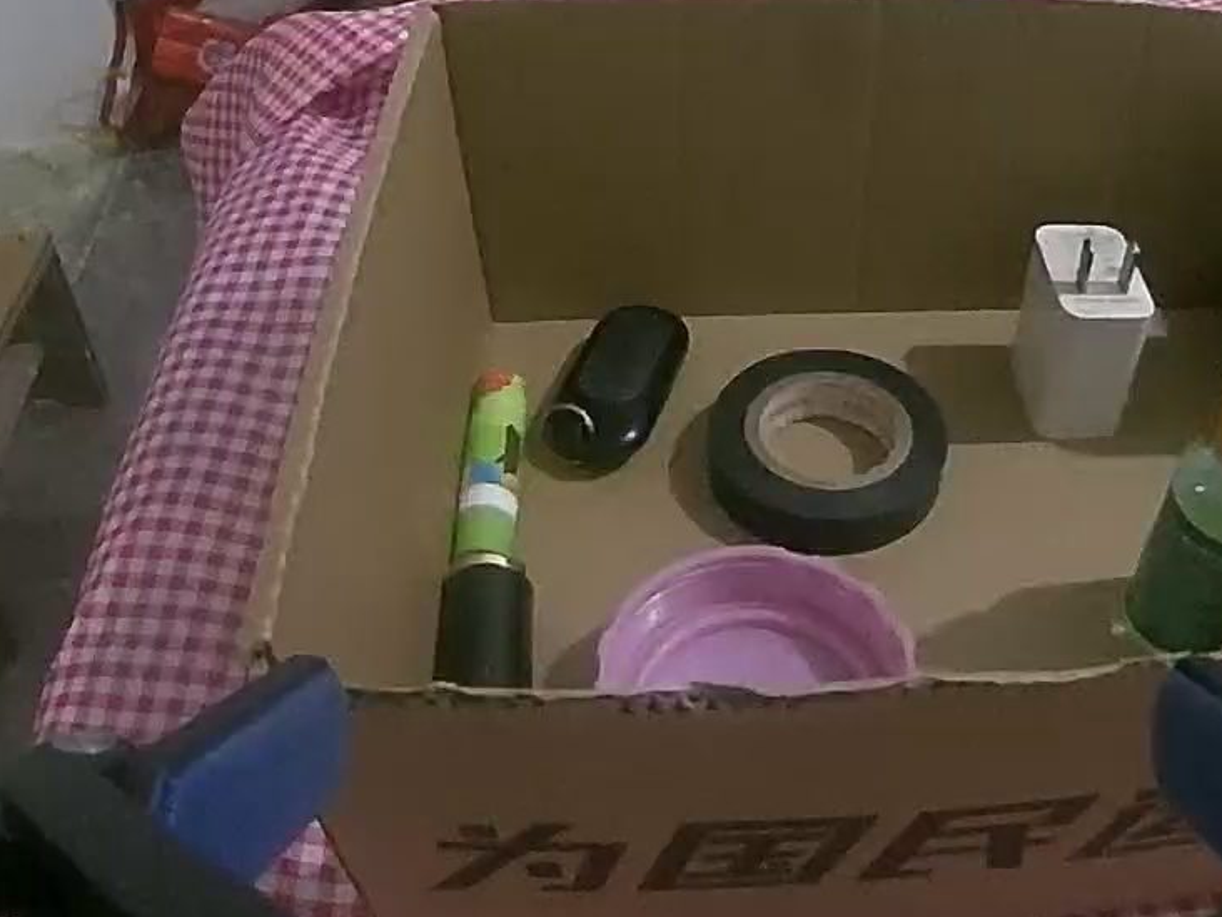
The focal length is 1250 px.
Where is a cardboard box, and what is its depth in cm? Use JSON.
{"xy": [790, 169], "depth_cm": 37.6}
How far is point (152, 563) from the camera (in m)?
0.32
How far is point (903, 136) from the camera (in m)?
0.37
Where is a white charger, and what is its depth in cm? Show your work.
Location: (1087, 313)
Edges: (1061, 440), (1105, 225)
Apparent span = sqrt((1105 - 1061)^2 + (440 - 225)^2) = 219 px
Real span: about 6.7 cm
Depth = focal length * real span / apparent span = 1250 * 6.7 / 219 = 38.2 cm
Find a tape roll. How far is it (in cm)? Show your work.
Location: (800, 508)
Edges: (707, 440), (943, 464)
Apparent span = sqrt((943 - 707)^2 + (464 - 440)^2) = 237 px
Real span: about 6.9 cm
Depth = focal length * real span / apparent span = 1250 * 6.9 / 237 = 36.4 cm
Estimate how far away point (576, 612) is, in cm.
33.1
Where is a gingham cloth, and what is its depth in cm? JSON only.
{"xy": [281, 124], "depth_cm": 48.5}
